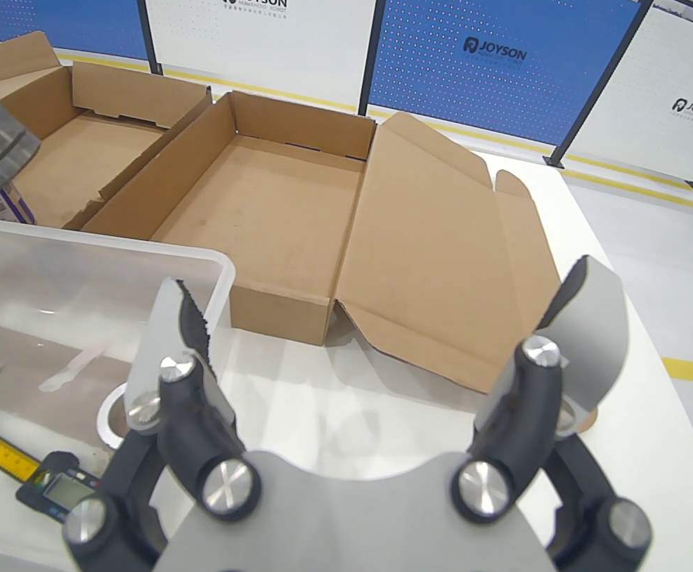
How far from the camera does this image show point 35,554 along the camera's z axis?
197 millimetres

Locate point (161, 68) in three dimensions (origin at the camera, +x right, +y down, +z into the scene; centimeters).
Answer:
(-132.0, -154.1, 227.8)

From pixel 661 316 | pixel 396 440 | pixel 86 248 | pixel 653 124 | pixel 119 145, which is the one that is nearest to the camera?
pixel 86 248

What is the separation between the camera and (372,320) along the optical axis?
0.253 meters

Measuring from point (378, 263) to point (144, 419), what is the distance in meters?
0.234

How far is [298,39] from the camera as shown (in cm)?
201.5

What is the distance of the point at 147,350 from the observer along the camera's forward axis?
0.298ft

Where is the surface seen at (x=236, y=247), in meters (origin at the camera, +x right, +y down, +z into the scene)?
(-0.117, -0.041, 0.363)

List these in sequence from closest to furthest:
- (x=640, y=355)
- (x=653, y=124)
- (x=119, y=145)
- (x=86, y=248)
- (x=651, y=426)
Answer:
(x=86, y=248) < (x=651, y=426) < (x=640, y=355) < (x=119, y=145) < (x=653, y=124)

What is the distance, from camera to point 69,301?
287mm

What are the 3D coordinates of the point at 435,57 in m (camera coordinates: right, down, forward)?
(0.557, -1.424, 1.963)

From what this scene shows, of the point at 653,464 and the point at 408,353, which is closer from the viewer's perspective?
the point at 408,353

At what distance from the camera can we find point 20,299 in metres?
0.291

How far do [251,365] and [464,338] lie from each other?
0.184 m

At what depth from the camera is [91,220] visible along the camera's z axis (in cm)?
27.7

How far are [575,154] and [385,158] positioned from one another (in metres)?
2.575

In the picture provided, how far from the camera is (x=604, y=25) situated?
1649 mm

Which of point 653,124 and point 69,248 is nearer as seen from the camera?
point 69,248

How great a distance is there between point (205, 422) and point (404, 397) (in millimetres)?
239

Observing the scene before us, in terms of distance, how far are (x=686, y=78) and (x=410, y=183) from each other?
267.1 centimetres

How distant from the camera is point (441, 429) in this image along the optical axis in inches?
10.86

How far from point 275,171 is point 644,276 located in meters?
1.932

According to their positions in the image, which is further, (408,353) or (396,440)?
(396,440)
